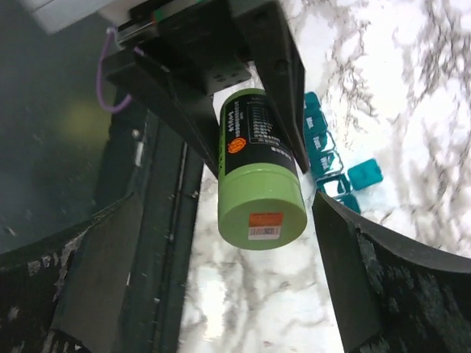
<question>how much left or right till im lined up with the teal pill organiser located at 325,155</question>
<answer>right: 11.5 centimetres</answer>
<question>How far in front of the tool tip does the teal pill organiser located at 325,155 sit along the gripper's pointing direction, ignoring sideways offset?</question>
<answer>17.8 centimetres</answer>
